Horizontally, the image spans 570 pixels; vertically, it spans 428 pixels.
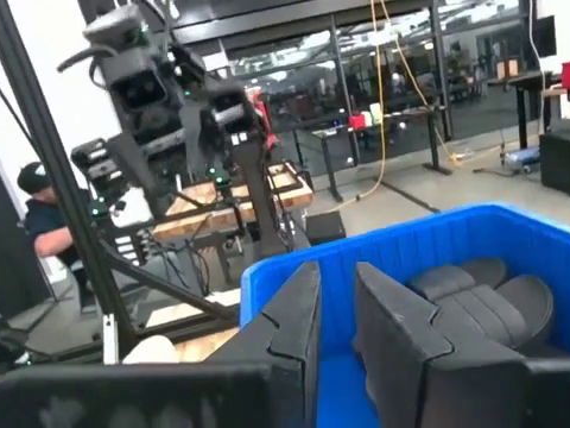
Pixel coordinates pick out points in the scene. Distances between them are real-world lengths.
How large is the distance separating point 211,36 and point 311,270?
5.583 m

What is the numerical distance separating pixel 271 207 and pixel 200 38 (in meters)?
4.966

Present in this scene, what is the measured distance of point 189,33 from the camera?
508.9 cm

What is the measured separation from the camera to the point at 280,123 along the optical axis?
5271mm

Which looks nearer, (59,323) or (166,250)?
(166,250)

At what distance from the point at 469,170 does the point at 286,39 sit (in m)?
2.879

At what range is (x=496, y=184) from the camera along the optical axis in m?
3.881

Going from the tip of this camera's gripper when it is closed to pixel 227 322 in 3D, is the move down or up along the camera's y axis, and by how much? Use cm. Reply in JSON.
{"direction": "down", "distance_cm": 22.4}

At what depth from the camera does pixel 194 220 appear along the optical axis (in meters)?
1.950

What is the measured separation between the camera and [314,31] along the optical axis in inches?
197.80

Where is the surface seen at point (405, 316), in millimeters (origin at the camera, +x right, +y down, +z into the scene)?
(23, 19, 71)

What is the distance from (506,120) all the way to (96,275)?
5.741 meters

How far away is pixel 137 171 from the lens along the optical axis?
15.85 inches

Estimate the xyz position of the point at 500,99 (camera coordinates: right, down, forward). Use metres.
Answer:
(2.962, -1.574, 5.093)

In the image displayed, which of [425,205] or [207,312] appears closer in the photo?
[207,312]

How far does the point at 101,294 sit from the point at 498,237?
76.5 cm

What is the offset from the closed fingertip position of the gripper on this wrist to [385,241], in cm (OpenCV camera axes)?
(14.9, 2.8, 52.2)

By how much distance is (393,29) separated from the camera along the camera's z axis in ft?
16.297

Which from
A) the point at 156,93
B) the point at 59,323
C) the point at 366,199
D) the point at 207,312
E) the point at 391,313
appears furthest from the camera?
the point at 366,199

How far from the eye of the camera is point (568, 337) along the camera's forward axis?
19.07 inches

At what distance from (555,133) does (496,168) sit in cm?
110.1

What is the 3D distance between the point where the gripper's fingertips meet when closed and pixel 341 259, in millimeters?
525

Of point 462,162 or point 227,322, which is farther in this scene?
point 462,162

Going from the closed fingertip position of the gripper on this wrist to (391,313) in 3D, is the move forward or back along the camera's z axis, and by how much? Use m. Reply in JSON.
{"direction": "back", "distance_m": 0.035}

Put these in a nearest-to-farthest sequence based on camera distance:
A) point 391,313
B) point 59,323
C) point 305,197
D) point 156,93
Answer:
point 391,313 < point 156,93 < point 305,197 < point 59,323

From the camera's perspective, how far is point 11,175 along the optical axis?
3.525 m

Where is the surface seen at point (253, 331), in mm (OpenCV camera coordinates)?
(-5, 20, 66)
